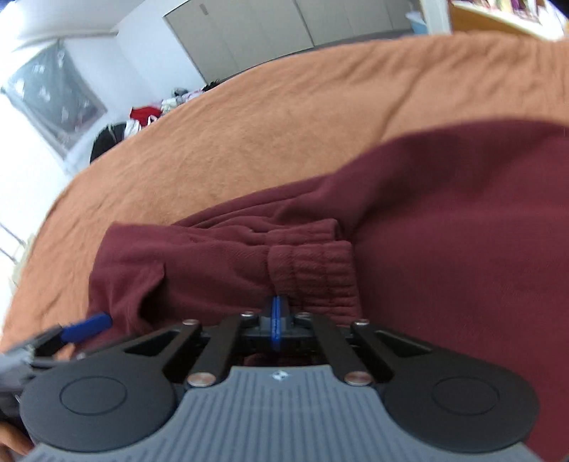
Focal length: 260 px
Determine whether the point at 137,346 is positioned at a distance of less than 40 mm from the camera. no
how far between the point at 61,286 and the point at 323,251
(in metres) Around 0.421 m, point to point.
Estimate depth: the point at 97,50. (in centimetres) I'd estimate 164.9 cm.
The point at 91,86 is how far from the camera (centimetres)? Around 167.6 cm.
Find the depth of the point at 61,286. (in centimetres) About 30.9 cm.
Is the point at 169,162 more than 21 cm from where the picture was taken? yes
